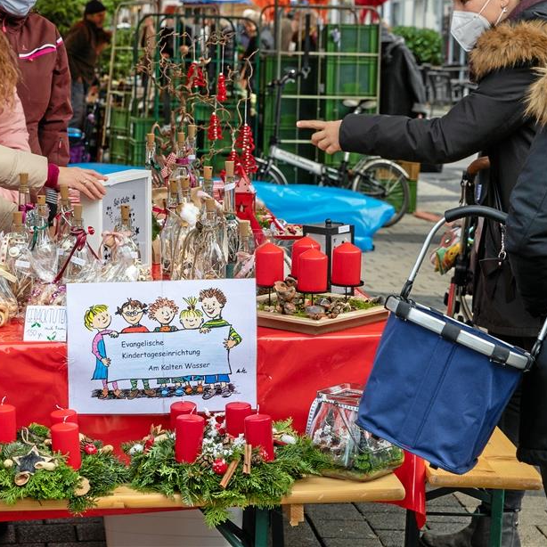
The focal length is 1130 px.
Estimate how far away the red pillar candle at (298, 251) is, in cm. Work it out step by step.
Opposite edges: (319, 242), (291, 274)
Real size: about 12.2 cm
Apparent size = sqrt((319 - 291)^2 + (274 - 242)^2) = 43 px
Depth = focal length * real size / apparent size = 1130 * 12.2 / 43 = 320.6 cm
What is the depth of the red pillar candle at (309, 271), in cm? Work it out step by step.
Opposite edges: (311, 248), (311, 293)
Real size: about 12.5 cm
Apparent size = 293 - 248 = 45 px
Depth = focal length * real size / apparent size = 1130 * 12.5 / 45 = 313.9 cm
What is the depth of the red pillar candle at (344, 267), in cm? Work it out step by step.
Opposite edges: (346, 242), (346, 287)
Real size: about 13.0 cm
Apparent size = 287 - 242 = 45 px
Depth = focal length * real size / apparent size = 1130 * 13.0 / 45 = 326.4 cm
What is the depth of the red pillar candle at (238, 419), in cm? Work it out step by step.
Opposite edges: (236, 401), (236, 437)
Real size: about 9.2 cm
Apparent size = 437 - 401 = 36 px
Depth = focal length * real size / apparent size = 1130 * 9.2 / 36 = 288.8 cm
